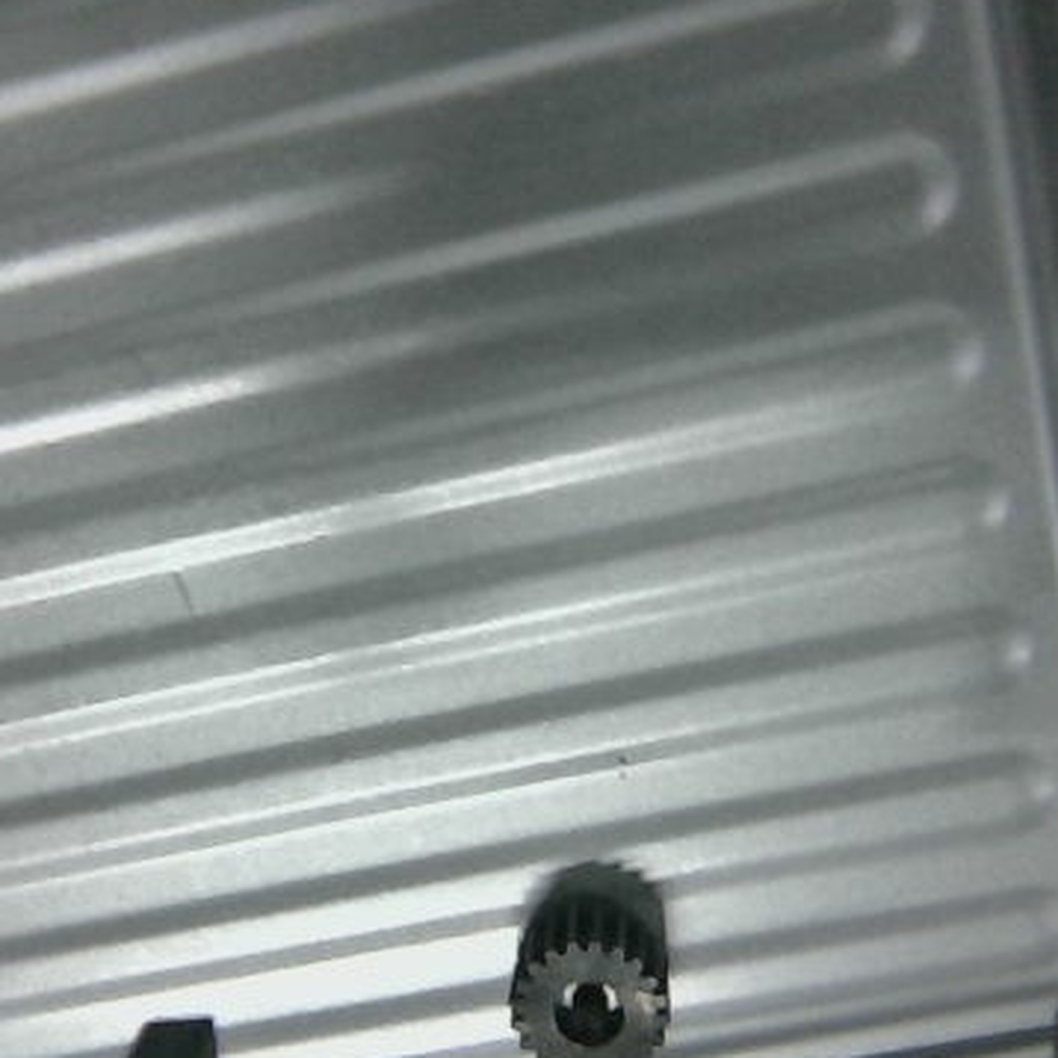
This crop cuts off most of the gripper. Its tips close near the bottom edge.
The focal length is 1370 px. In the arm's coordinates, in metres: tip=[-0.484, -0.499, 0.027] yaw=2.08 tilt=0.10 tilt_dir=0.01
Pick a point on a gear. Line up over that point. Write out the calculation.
Gear: at (589, 994)
Spot straight below the gripper: (623, 955)
Error right in the image ≈ -0.005 m
Error up in the image ≈ -0.007 m
Image right, in the arm's axes = (cos(yaw), sin(yaw)) = (cos(2.08), sin(2.08)) = (-0.487, 0.873)
Image up, in the arm's axes = (-sin(yaw), cos(yaw)) = (-0.873, -0.487)
Move = error right · image right + error up · image up = -0.005 · (-0.487, 0.873) + (-0.007) · (-0.873, -0.487) = (0.009, -0.001) m
New position = tip + move = (-0.484, -0.499) + (0.009, -0.001) = (-0.475, -0.500) m
Distance to move = √(0.009² + (-0.001)²) = 0.009 m
Lined up before moving (within 0.02 m)? 0.009 < 0.02, so yes
